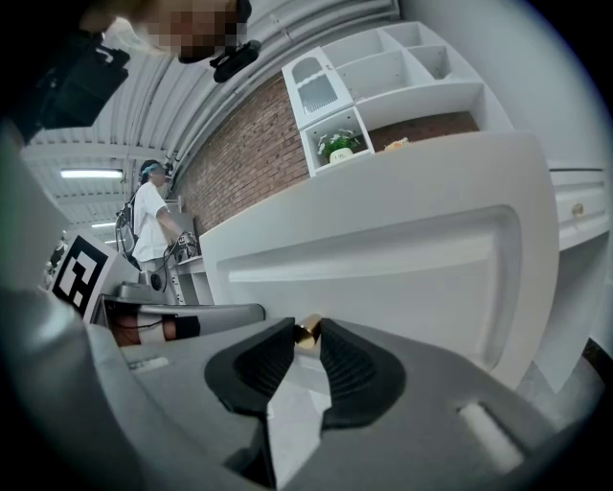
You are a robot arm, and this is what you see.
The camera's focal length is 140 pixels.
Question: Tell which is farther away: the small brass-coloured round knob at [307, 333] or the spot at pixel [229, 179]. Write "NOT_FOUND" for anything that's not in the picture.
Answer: spot at pixel [229, 179]

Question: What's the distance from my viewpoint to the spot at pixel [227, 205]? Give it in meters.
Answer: 1.45

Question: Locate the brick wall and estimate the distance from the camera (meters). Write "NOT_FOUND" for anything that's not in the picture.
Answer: [250, 162], 1.22 meters

